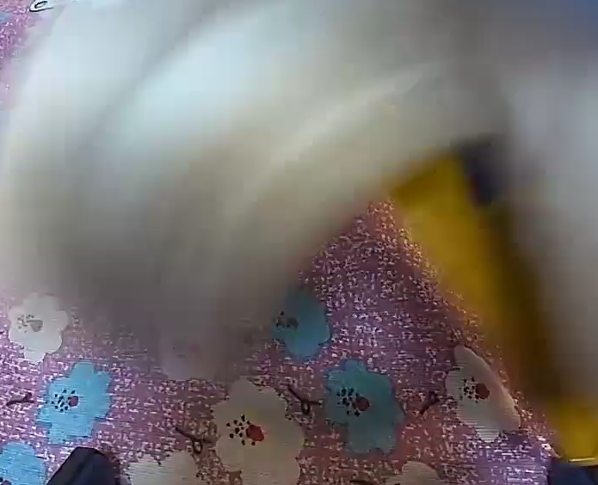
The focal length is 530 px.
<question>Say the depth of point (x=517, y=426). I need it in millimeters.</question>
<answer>105 millimeters</answer>
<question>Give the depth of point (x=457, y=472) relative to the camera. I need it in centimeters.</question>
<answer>10.0 centimeters</answer>
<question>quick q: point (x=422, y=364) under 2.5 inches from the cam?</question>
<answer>Nope</answer>
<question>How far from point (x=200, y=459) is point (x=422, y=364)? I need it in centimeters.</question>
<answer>5.4 centimeters</answer>
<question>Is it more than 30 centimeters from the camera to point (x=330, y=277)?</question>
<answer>Nope</answer>
